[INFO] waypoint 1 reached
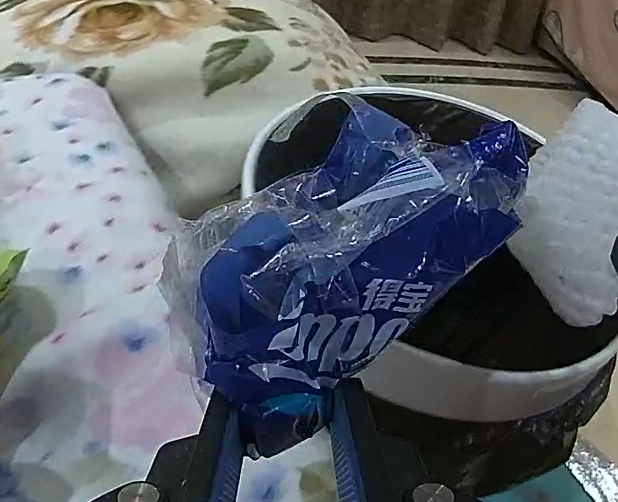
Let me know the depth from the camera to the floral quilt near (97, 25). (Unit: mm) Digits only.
398
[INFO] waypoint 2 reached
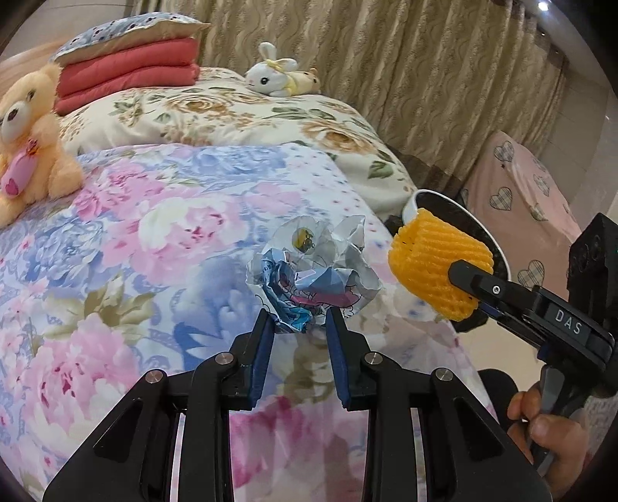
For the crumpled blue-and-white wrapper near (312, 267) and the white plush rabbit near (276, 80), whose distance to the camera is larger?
white plush rabbit
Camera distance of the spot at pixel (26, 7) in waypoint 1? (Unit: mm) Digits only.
400
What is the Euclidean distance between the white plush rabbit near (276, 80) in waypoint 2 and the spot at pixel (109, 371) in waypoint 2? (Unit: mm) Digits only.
834
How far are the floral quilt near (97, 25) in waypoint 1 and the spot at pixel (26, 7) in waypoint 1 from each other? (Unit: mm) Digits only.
81
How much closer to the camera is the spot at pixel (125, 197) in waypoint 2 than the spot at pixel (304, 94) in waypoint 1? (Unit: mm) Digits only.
204
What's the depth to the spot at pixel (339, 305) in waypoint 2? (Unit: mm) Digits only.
131
